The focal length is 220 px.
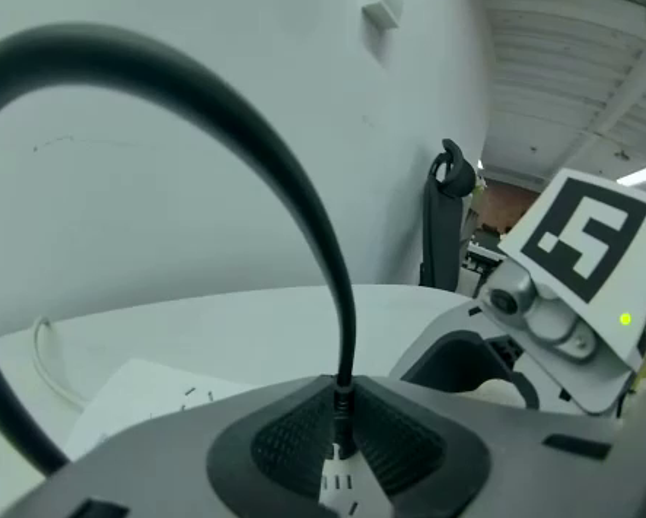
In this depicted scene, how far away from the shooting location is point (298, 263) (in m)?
0.444

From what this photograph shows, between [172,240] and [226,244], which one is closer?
[172,240]

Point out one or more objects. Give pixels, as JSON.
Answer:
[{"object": "thin black cord", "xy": [166, 75]}]

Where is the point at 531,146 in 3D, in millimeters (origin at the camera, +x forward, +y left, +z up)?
(2508, -3370, 1911)

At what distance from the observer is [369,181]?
1.728 ft

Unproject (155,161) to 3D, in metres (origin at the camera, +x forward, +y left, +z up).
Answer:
(0.215, 0.196, 0.114)

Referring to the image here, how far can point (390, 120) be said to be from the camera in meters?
0.499

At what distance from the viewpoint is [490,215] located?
4.230m

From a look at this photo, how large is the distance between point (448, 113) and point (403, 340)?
982 mm

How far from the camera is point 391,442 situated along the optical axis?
66mm

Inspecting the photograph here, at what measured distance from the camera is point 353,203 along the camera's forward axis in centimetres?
51.0

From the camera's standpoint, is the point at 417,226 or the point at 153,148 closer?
the point at 153,148

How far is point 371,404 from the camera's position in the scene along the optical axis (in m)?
0.082

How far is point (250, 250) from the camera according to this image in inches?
13.93

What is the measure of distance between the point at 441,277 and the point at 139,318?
750mm

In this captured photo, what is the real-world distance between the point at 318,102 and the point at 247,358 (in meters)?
0.400

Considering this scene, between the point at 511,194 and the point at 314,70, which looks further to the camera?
the point at 511,194

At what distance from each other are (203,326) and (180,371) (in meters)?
0.105
